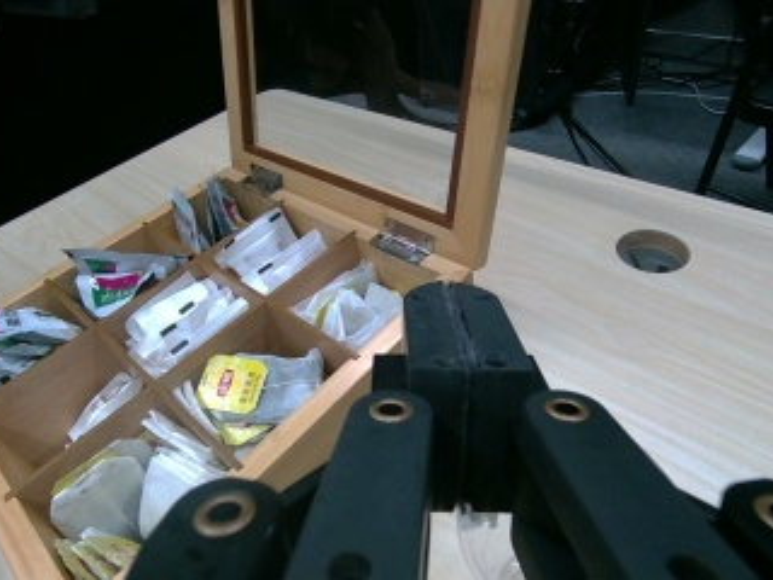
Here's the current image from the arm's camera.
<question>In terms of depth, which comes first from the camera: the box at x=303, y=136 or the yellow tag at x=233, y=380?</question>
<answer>yellow tag</answer>
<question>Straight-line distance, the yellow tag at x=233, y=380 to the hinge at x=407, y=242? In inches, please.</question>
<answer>4.8</answer>
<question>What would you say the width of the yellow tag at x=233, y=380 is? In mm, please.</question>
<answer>31</answer>
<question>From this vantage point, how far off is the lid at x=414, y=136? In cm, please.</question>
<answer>30.2</answer>
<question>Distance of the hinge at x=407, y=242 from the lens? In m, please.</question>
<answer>0.308</answer>
